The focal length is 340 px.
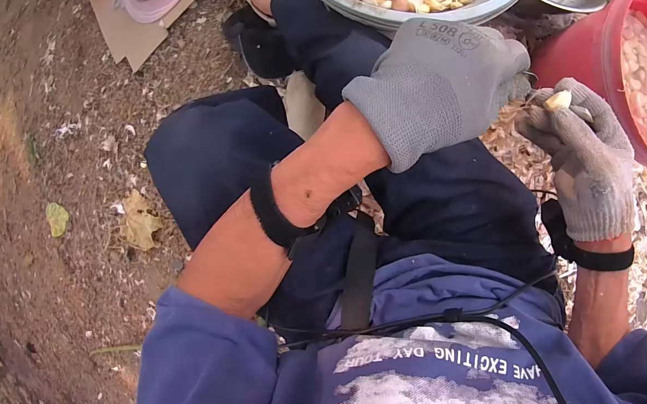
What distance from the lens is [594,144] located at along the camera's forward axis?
0.22m

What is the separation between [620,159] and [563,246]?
11.3cm

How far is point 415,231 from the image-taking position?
0.39m

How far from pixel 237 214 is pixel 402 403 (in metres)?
0.17

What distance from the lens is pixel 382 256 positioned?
39.0 cm

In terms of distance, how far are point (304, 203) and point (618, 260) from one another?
29.3cm

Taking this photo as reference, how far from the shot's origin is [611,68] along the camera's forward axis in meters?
0.30

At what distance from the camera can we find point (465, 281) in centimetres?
33.6

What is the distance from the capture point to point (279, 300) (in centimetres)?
36.1

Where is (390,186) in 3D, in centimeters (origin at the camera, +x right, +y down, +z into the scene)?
(7.5, -1.8, 37.9)

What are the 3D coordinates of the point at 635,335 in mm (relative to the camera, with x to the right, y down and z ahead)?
(315, 142, 220)

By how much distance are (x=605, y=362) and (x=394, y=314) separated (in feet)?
0.82

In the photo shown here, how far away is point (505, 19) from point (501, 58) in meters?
0.57

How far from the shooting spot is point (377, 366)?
221 mm

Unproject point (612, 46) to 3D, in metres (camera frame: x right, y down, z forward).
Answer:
(0.354, -0.216, 0.285)

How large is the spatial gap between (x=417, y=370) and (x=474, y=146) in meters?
0.29

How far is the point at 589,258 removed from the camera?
0.25 m

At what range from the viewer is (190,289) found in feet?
0.88
